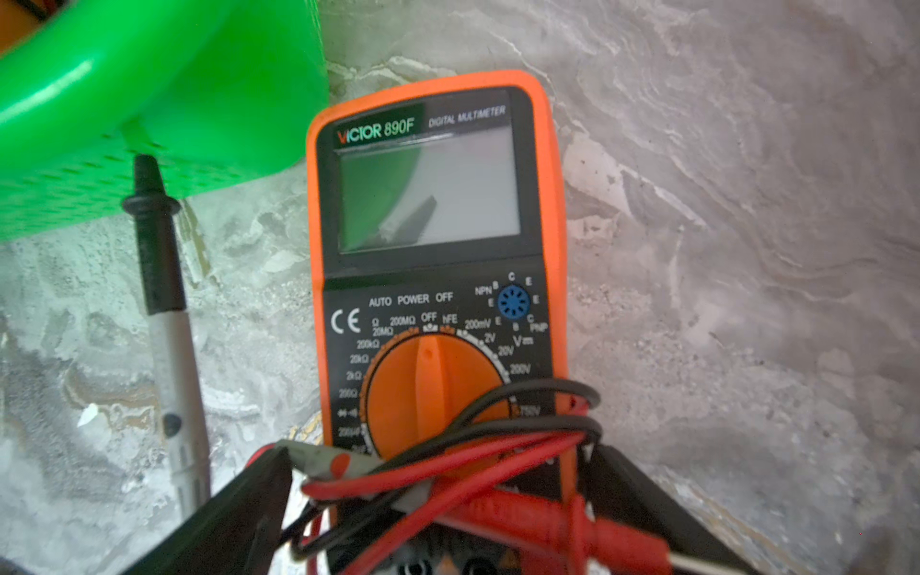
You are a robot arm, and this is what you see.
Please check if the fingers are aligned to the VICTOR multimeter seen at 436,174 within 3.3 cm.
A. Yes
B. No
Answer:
B
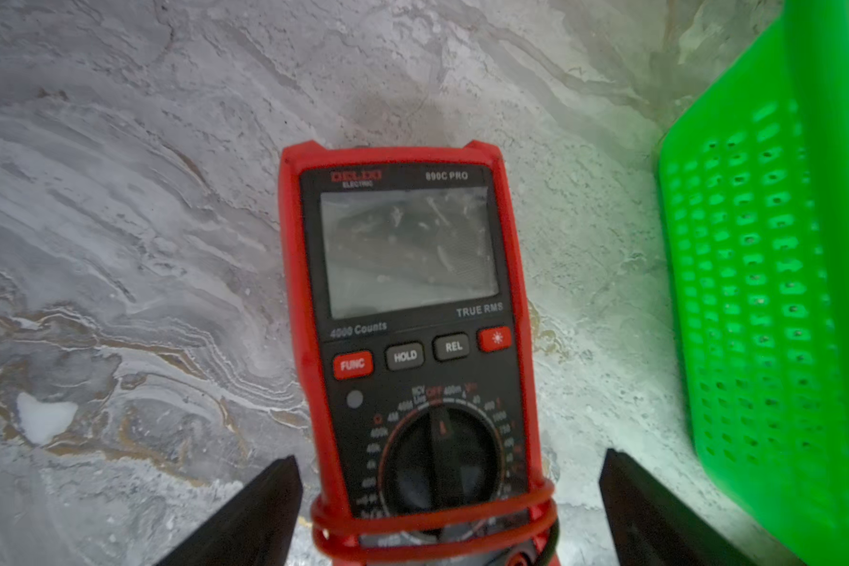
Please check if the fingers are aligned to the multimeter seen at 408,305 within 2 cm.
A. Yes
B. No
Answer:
B
